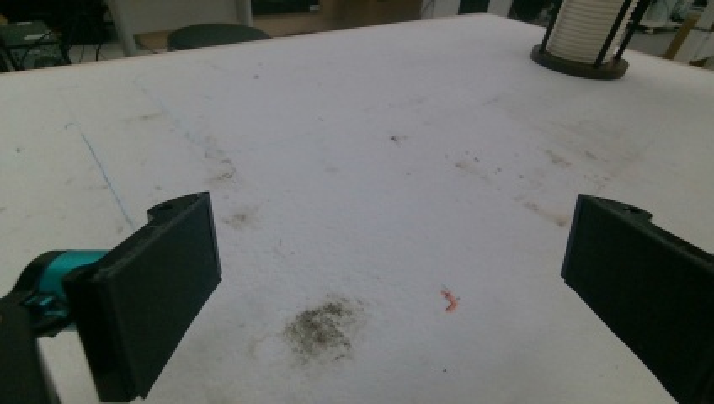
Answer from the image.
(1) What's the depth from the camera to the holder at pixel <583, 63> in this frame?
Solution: About 413 millimetres.
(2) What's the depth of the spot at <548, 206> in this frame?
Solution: About 214 millimetres.
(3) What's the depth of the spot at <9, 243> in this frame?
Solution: About 159 millimetres.
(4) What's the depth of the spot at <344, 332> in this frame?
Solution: About 140 millimetres.
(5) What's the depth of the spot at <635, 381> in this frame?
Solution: About 133 millimetres.
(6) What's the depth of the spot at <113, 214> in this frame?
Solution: About 179 millimetres.
